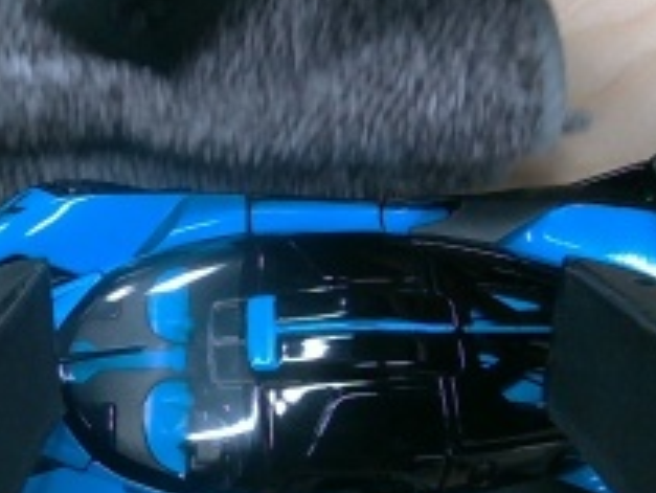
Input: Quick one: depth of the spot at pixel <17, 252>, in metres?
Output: 0.098 m
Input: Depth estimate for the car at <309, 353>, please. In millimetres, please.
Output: 87 mm
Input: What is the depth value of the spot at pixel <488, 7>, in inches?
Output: 4.7 in
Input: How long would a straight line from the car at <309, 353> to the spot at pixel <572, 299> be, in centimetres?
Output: 3.3 cm
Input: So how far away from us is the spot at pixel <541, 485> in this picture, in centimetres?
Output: 9.0 cm
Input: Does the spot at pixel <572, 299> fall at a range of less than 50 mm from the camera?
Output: nope
